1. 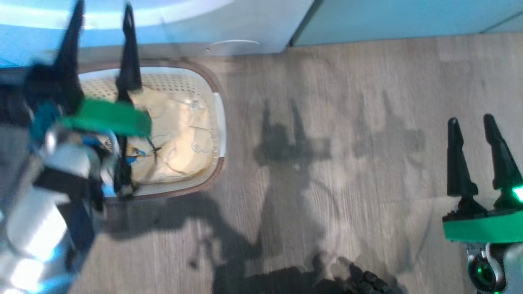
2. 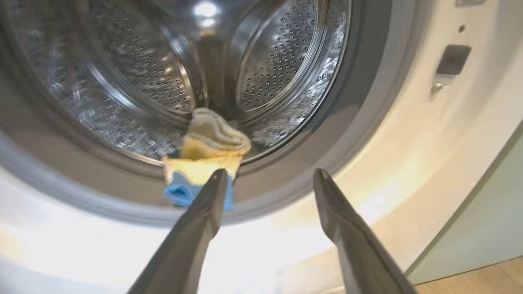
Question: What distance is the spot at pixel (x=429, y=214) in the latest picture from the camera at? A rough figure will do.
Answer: 248 mm.

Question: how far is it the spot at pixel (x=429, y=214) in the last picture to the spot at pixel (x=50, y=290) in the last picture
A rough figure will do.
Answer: 443 mm.

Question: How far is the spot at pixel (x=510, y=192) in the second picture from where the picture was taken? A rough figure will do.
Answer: 252 mm.

